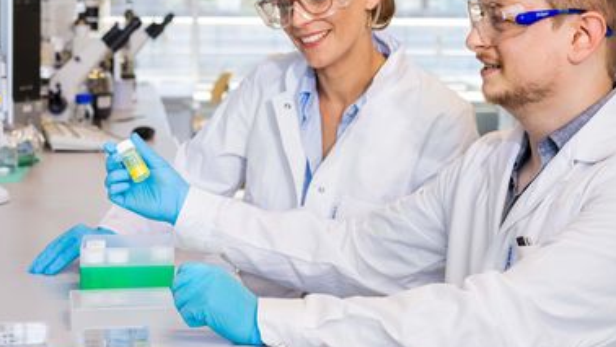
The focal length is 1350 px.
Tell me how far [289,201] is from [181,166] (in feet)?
0.98

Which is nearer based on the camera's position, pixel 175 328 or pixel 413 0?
pixel 175 328

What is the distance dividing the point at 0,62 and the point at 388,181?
38.4 inches

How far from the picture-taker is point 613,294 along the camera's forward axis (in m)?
1.58

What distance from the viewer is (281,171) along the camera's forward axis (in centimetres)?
256

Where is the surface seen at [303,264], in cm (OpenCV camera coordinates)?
(-1, 14, 210)

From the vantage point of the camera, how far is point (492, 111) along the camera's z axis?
28.3 feet

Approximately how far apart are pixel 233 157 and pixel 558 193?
105cm

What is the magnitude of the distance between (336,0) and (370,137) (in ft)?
0.83

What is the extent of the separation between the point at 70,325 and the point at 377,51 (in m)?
1.03

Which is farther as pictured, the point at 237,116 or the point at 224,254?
the point at 237,116

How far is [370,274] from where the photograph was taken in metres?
2.11

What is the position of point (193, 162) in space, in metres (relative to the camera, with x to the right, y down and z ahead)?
(-0.23, -0.02, 2.71)

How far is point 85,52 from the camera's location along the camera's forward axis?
184 inches

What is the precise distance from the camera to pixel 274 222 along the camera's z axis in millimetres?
2116

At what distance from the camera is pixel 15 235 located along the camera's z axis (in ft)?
7.95

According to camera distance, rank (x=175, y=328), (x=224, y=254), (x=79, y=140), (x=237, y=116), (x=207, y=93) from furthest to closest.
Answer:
(x=207, y=93) > (x=79, y=140) > (x=237, y=116) > (x=224, y=254) > (x=175, y=328)

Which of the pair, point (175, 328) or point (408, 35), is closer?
point (175, 328)

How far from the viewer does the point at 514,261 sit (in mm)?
1793

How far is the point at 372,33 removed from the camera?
8.47 feet

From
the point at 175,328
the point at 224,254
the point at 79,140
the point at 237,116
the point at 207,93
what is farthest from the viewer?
the point at 207,93

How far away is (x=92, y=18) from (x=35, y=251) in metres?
3.42

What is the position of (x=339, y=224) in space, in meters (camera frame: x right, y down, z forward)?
(0.05, 0.08, 2.17)
